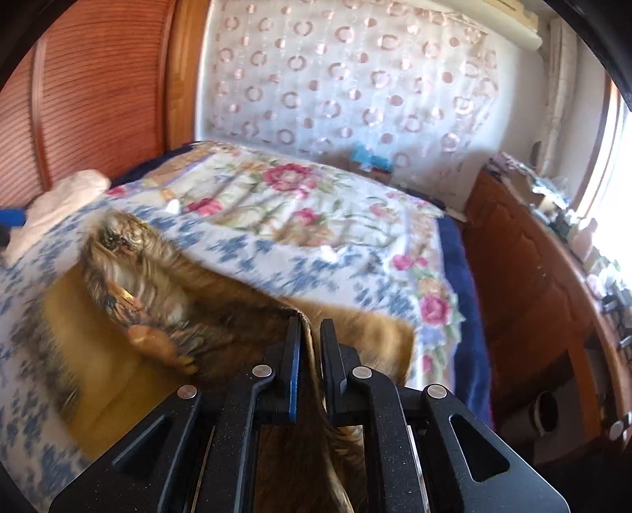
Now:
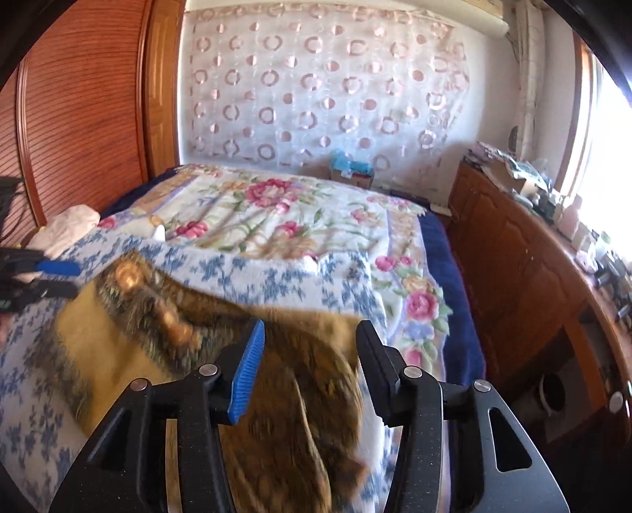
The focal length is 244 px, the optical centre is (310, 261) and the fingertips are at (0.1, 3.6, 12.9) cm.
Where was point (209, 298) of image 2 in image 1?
[229, 282]
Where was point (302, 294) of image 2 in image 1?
[336, 289]
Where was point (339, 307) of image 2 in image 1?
[374, 305]
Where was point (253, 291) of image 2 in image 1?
[280, 279]
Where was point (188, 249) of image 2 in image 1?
[205, 225]
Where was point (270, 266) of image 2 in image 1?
[300, 253]
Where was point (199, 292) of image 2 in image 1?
[217, 274]
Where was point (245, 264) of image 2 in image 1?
[271, 249]
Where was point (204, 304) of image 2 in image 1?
[222, 288]
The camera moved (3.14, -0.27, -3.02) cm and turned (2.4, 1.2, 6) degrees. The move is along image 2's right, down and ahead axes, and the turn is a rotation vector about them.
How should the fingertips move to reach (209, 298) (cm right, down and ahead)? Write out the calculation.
In image 1: (229, 282)
Lens distortion: too large to triangulate
Estimated depth ≈ 19.5 cm
Right of the camera ≈ -8.7 cm
Down from the camera ≈ 3.2 cm
From the fingertips = (right, down, depth) - fingertips = (-8.7, 3.2, 19.5) - (0.1, 3.6, 12.9) = (-8.8, -0.4, 6.6) cm
If I closed now, would that point be between the fingertips? no
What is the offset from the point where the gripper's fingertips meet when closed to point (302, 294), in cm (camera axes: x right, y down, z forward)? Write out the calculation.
In image 1: (336, 289)
Lens distortion: small
Without the rotation = (336, 289) rotated by (-2.4, -1.2, -6) degrees = (334, 297)
Parallax in x = 334 - 302 = 32 px
Pixels from centre = 334 - 310 = 24 px
Depth = (focal length * move right - pixels from centre * move ahead) / parallax = (244 * 3.14 - 24 * (-3.02)) / 32 = (766.16 - (-72.48)) / 32 = 838.64 / 32 = 26.2 cm
Right of the camera = (x - centre x) * depth / focal length = (302 - 310) * 26.2 / 244 = -0.9 cm
Down from the camera = (y - centre y) * depth / focal length = (294 - 261) * 26.2 / 244 = 3.5 cm
From the fingertips = (right, down, depth) - fingertips = (-0.9, 3.5, 26.2) - (0.1, 3.6, 12.9) = (-1.0, -0.1, 13.3) cm
If I closed now, would that point be between the fingertips? no
